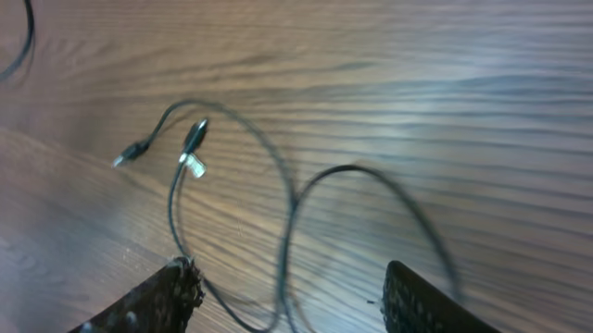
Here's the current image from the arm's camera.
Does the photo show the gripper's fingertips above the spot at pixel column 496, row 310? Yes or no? Yes
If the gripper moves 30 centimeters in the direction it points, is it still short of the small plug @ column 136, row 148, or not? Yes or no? No
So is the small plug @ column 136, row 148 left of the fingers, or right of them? Left
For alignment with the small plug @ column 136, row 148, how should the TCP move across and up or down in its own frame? Left by 15.0 centimeters and down by 3.2 centimeters
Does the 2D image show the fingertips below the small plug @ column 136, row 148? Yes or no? Yes
